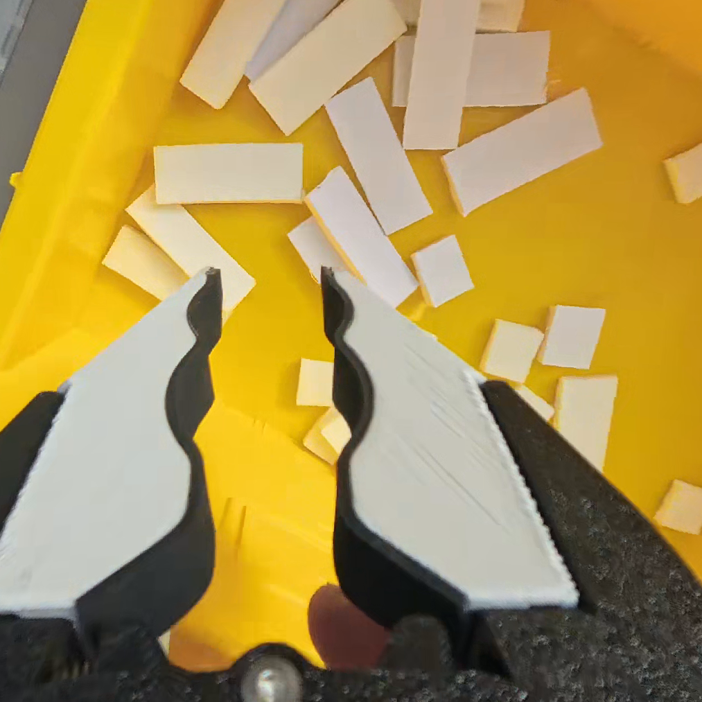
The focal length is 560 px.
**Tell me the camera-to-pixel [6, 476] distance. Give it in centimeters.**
7.2

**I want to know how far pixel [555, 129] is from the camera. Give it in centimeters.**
19.7

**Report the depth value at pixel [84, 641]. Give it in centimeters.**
6.1

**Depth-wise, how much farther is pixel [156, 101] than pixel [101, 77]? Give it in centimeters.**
3.2

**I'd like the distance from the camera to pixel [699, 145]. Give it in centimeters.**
20.6

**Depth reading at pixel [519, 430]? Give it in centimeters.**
9.2

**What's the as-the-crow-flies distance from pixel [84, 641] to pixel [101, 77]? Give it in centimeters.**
13.9

